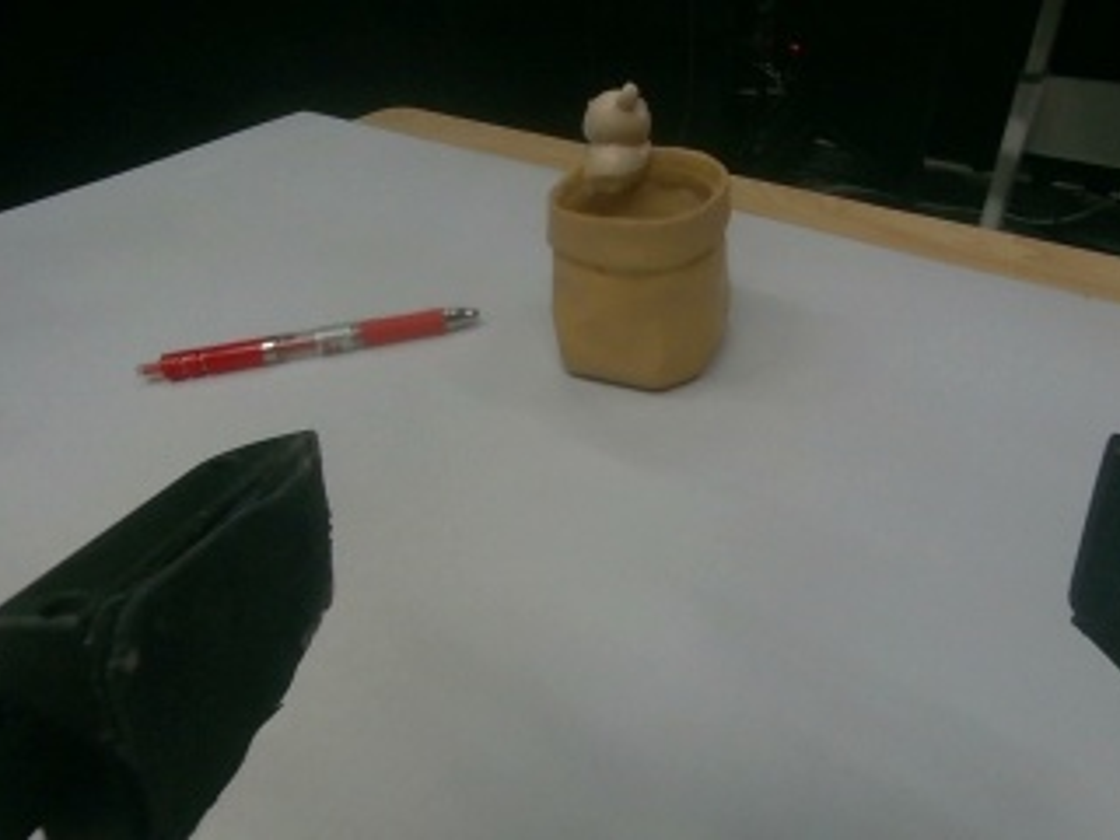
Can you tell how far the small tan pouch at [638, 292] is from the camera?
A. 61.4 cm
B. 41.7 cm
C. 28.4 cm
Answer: C.
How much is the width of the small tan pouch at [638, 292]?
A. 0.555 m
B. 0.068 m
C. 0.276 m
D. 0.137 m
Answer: B.
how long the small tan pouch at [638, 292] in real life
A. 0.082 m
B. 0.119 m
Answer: B.
